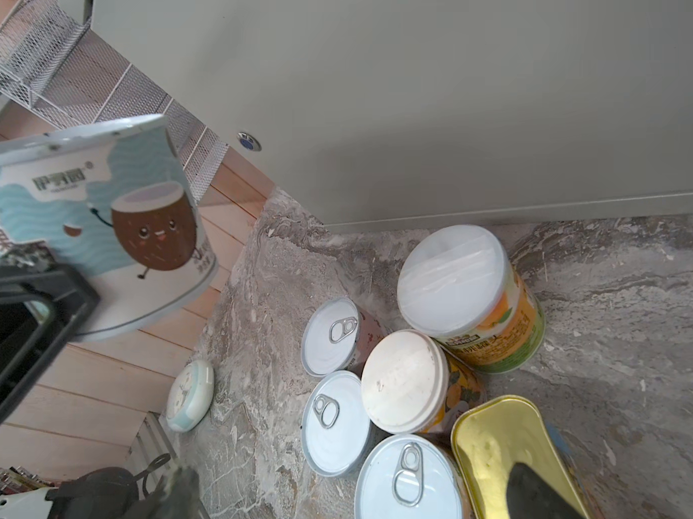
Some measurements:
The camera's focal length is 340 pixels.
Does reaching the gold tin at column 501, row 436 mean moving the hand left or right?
Right.
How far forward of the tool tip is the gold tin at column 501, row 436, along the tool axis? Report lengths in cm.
7.5 cm.
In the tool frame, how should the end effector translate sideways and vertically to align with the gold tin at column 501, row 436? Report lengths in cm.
Right: 9.0 cm and down: 7.0 cm.
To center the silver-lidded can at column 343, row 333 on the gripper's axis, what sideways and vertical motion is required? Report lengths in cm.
Left: 0.2 cm and down: 8.2 cm.
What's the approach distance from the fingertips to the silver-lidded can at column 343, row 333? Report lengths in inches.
7.6 in.
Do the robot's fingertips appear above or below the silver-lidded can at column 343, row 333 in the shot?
Below.
